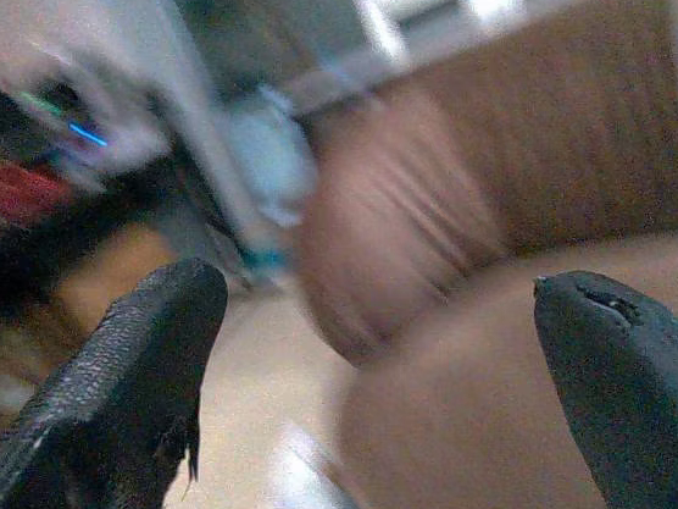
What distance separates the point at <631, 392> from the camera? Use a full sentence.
Along the camera's viewing axis, the point at <631, 392> is 2.8 in out.

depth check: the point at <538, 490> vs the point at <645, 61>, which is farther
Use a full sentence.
From the camera's viewpoint, the farther of the point at <538, 490> and the point at <645, 61> is the point at <645, 61>.

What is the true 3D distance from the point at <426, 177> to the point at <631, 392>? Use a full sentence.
A straight line from the point at <426, 177> to the point at <631, 392> would be 27.8 in long.

